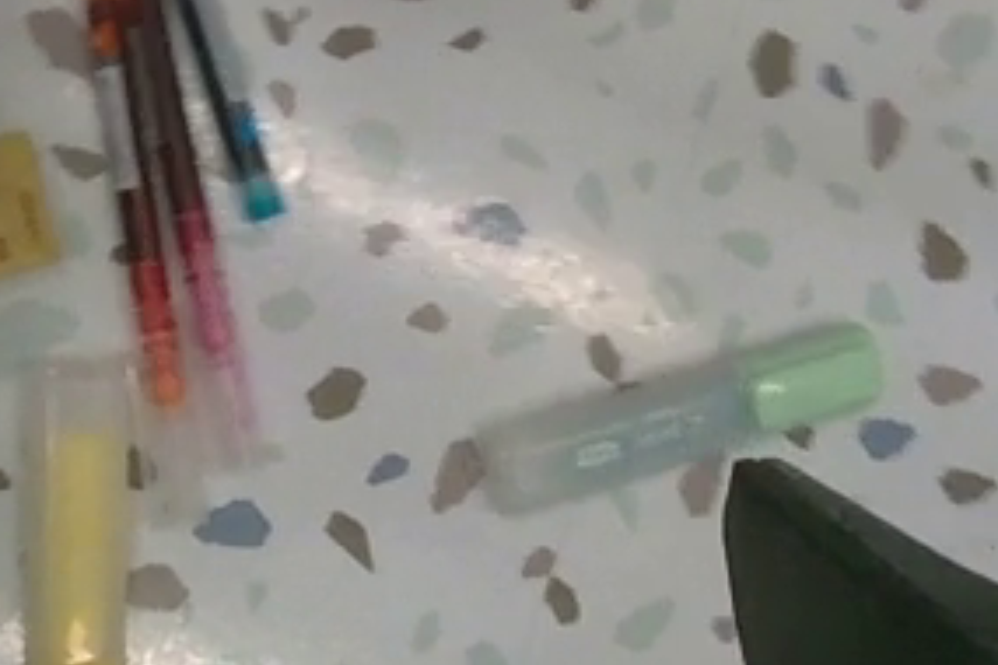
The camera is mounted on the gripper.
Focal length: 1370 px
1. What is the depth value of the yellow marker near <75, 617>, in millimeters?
319 mm
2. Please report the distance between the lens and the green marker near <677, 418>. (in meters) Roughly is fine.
0.36 m
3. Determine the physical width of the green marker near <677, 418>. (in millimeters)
25 mm
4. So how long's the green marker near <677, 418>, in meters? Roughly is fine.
0.11 m
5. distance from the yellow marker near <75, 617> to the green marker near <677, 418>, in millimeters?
161 mm
